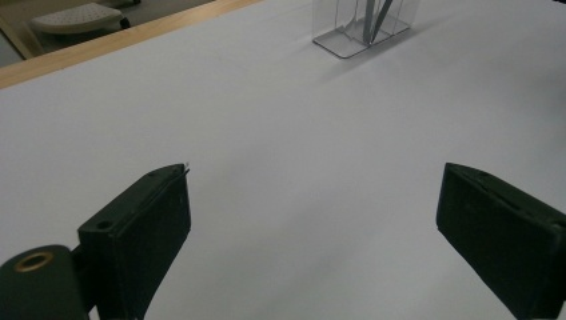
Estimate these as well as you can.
Find out if the surface at (505, 26) is farther than 30 inches from the camera
Reply YES or NO. NO.
The surface at (430, 108) is how far from the surface at (505, 26)? I need it in inches. Digits only. 8.5
Let me know the depth of the surface at (515, 299). I need it in inches. Digits only. 2.7
How far back from the lens is the surface at (297, 159)? I need it in inches. Digits only. 9.4
Report the depth value at the surface at (525, 100). I need it in inches. Digits only. 11.0
